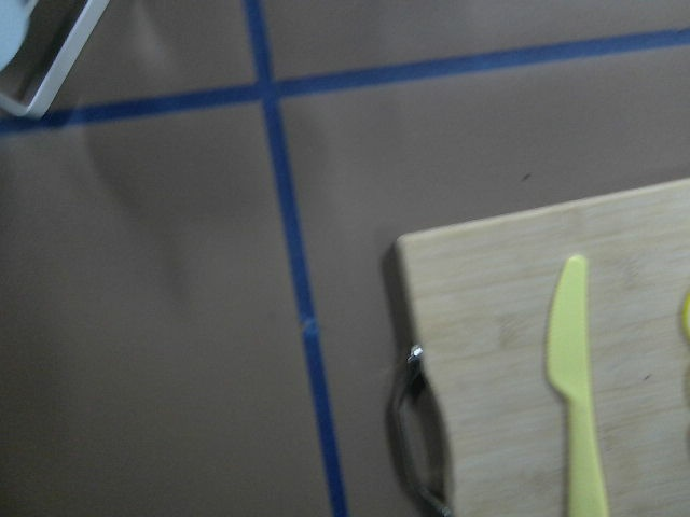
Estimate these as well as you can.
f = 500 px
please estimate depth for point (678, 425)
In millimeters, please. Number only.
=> 284
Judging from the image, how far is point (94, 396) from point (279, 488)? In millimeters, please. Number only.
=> 115
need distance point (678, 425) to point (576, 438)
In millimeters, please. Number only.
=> 62
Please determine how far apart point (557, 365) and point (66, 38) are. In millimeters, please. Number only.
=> 311
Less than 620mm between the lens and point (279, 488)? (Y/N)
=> Y
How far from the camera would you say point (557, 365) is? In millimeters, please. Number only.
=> 274
